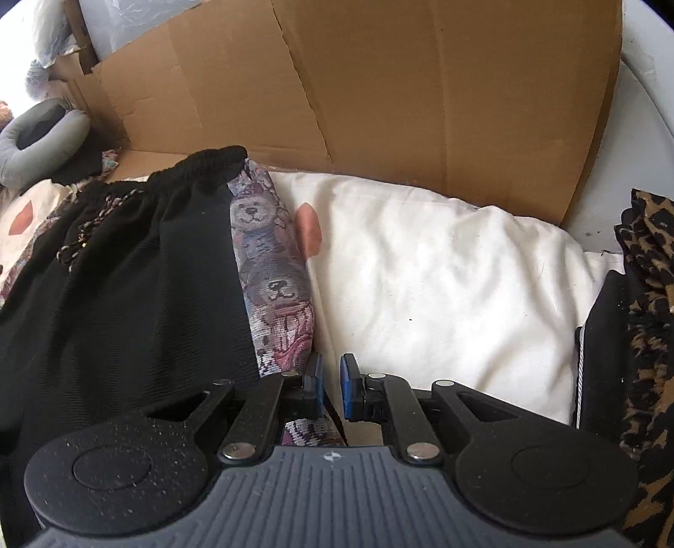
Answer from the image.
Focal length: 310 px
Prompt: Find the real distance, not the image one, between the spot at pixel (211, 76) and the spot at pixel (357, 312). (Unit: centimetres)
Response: 28.9 centimetres

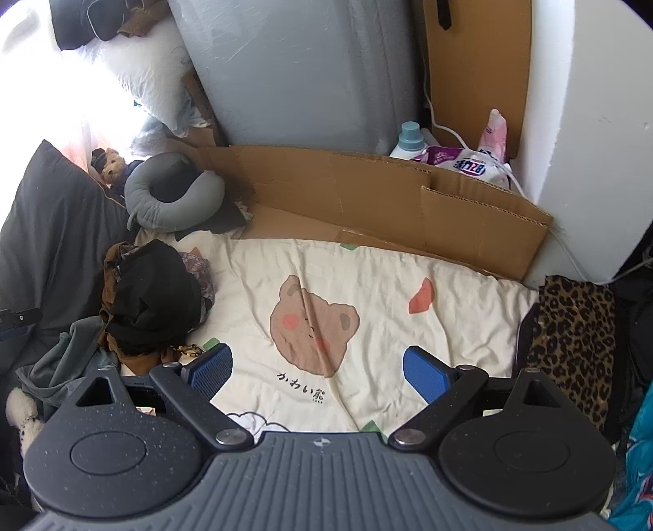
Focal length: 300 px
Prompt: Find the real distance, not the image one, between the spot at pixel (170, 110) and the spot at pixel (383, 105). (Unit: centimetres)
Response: 50.7 centimetres

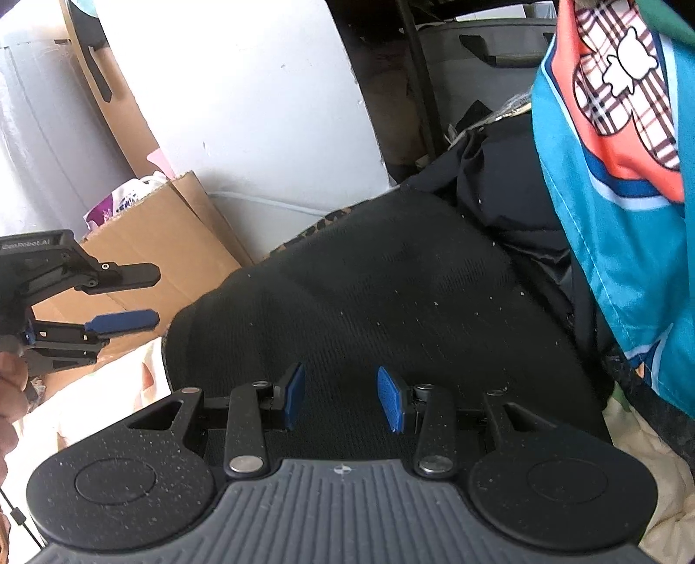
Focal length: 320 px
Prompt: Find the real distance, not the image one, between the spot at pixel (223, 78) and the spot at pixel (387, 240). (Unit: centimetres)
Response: 24.5 centimetres

